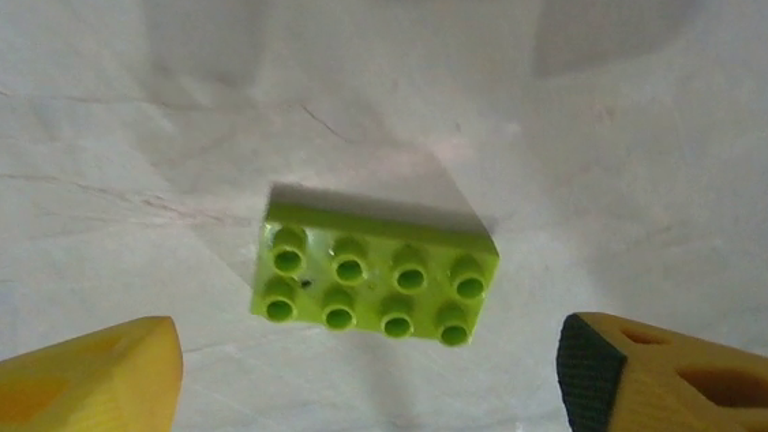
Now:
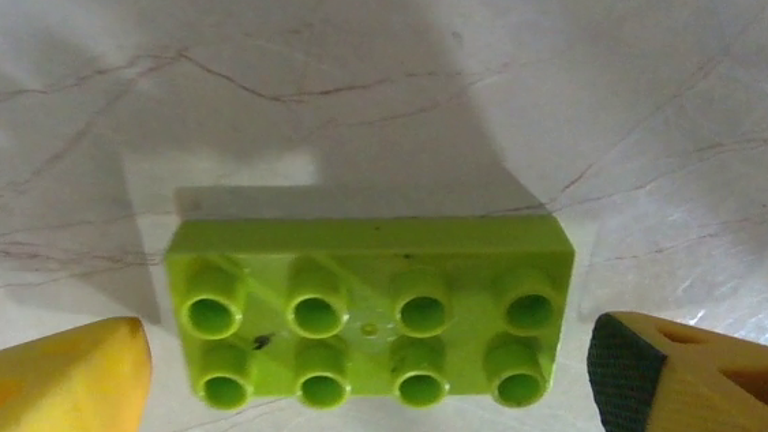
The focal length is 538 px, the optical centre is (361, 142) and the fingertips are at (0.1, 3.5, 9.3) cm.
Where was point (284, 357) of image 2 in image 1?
[316, 297]
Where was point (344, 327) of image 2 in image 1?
[363, 281]
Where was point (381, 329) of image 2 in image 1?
[379, 287]
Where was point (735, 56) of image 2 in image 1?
[602, 166]
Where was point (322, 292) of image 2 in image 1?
[358, 257]
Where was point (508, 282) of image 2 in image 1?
[460, 269]
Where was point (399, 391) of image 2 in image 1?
[384, 327]
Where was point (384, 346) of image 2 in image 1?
[378, 299]
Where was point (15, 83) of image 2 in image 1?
[195, 101]
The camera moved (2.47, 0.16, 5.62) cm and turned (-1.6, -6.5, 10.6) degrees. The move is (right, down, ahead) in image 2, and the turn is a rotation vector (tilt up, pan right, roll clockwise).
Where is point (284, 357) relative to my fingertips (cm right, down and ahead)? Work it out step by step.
Same point in image 1: (316, 297)
Lens distortion: small
With the camera's turn undone = (316, 297) rotated by (1.6, 6.5, -10.6) degrees = (405, 281)
Parallax in x = 405 - 284 = 121 px
Pixels from centre = 405 - 361 = 44 px
Depth = (focal length × move right - pixels from centre × move ahead) / parallax = (538 × 2.47 - 44 × 5.62) / 121 = (1328.86 - 247.28) / 121 = 1081.58 / 121 = 8.9 cm
Right of the camera = (x - centre x) × depth / focal length = (284 - 361) × 8.9 / 538 = -1.3 cm
Down from the camera = (y - centre y) × depth / focal length = (357 - 142) × 8.9 / 538 = 3.6 cm
Offset = (right, down, depth) - fingertips = (-1.3, 3.6, 8.9) - (0.1, 3.5, 9.3) = (-1.4, 0.1, -0.4) cm
Would the fingertips close on that exact spot? yes
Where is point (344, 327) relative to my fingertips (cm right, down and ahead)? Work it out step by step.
Same point in image 1: (363, 281)
Lens distortion: small
With the camera's turn undone = (363, 281) rotated by (1.6, 6.5, -10.6) degrees = (448, 258)
Parallax in x = 448 - 344 = 104 px
Pixels from centre = 448 - 361 = 87 px
Depth = (focal length × move right - pixels from centre × move ahead) / parallax = (538 × 2.47 - 87 × 5.62) / 104 = (1328.86 - 488.94) / 104 = 839.92 / 104 = 8.1 cm
Right of the camera = (x - centre x) × depth / focal length = (344 - 361) × 8.1 / 538 = -0.3 cm
Down from the camera = (y - centre y) × depth / focal length = (327 - 142) × 8.1 / 538 = 2.8 cm
Offset = (right, down, depth) - fingertips = (-0.3, 2.8, 8.1) - (0.1, 3.5, 9.3) = (-0.4, -0.7, -1.2) cm
Would the fingertips close on that exact spot? maybe
